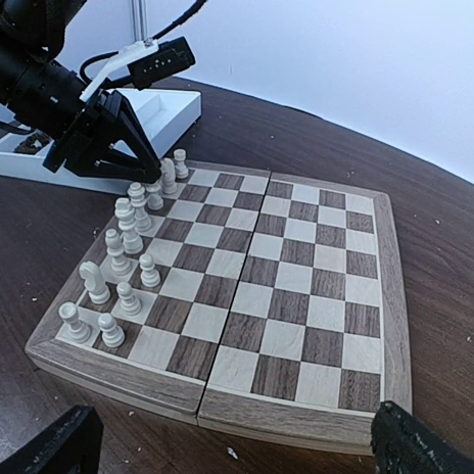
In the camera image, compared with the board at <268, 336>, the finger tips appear lower.
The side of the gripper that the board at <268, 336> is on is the right.
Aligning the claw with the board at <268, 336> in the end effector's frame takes 3 centimeters to the right and 7 centimeters down.
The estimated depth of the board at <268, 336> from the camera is 24 centimeters.
